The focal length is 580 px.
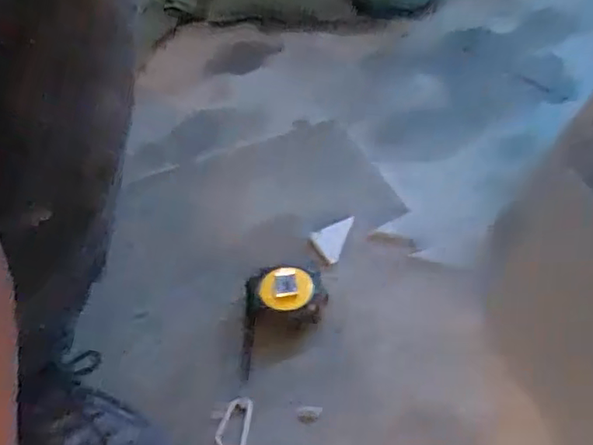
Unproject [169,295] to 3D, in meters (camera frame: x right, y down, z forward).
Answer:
(-0.145, 0.084, 0.671)

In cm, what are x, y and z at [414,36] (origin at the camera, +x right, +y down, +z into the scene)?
(21.7, -33.9, 105.5)

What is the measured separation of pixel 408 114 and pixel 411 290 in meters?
0.355

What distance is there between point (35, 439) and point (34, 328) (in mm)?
93

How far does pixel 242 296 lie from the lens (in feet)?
2.149

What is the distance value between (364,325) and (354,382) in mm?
65

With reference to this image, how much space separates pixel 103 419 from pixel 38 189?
0.714 feet

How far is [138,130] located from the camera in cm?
86.9

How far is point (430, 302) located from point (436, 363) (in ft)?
0.232

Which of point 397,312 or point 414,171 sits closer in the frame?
point 397,312

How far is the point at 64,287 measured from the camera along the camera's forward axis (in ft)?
1.390

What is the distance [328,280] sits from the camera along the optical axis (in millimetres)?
658

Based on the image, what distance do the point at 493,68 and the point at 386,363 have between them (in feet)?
2.011

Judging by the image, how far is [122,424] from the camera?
0.496 m

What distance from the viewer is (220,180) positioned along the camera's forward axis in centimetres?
80.0

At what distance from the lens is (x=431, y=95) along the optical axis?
92.7 cm

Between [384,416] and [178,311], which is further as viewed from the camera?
[178,311]

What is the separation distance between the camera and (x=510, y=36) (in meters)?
1.042

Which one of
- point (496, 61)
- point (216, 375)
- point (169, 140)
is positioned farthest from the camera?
point (496, 61)

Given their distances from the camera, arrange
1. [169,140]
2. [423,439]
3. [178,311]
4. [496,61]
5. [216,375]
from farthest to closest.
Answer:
[496,61] > [169,140] > [178,311] > [216,375] > [423,439]

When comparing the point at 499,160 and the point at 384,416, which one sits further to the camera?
the point at 499,160

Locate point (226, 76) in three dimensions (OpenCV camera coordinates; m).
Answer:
(-0.120, -0.253, 1.023)

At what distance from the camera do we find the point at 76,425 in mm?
476
